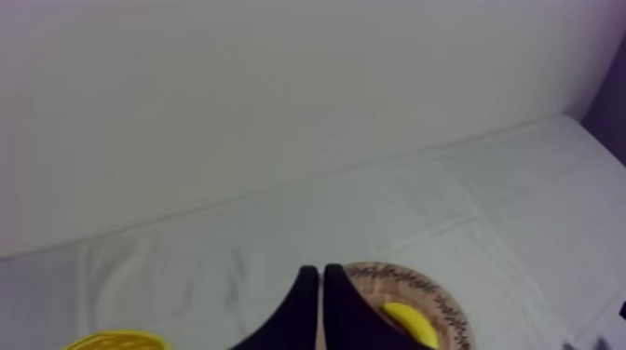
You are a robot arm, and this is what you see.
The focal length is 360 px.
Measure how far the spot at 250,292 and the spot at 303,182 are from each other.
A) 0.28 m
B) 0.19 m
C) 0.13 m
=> A
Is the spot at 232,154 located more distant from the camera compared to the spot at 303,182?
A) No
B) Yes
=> A
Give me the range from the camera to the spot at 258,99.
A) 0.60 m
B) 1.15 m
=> A
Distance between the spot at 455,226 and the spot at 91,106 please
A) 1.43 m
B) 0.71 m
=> B
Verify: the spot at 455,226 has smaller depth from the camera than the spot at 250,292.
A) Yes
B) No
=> B
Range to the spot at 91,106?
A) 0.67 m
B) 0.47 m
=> B
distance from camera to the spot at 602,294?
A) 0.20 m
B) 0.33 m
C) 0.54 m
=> C
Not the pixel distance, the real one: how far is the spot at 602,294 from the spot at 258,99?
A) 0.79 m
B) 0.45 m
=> A
